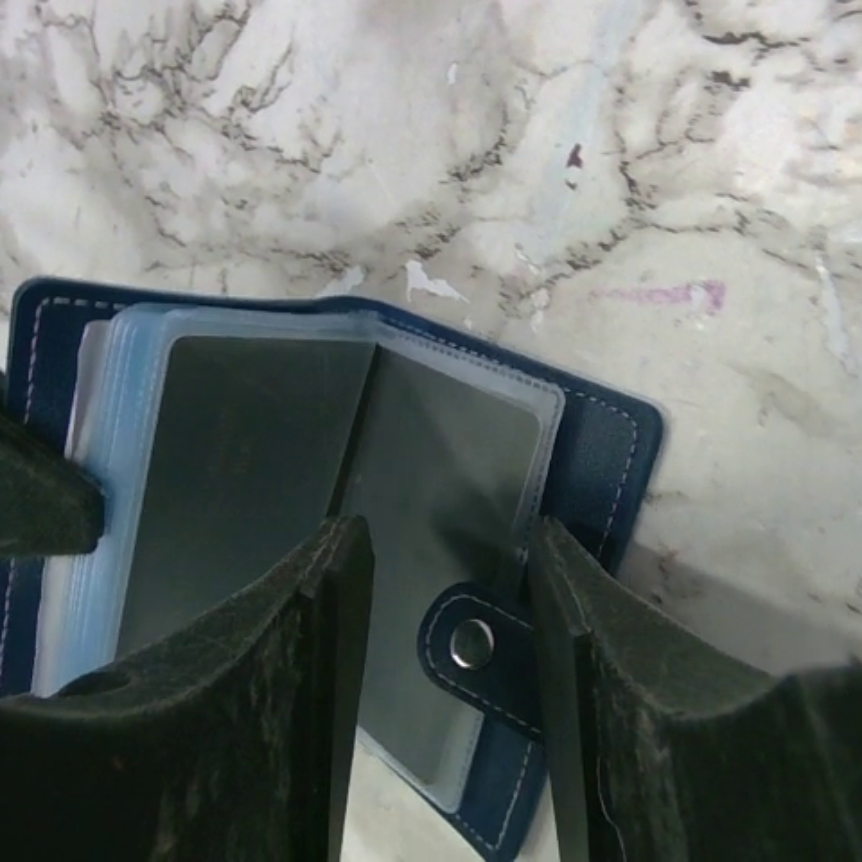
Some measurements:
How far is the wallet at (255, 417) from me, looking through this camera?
5.9 inches.

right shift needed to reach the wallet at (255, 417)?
No.

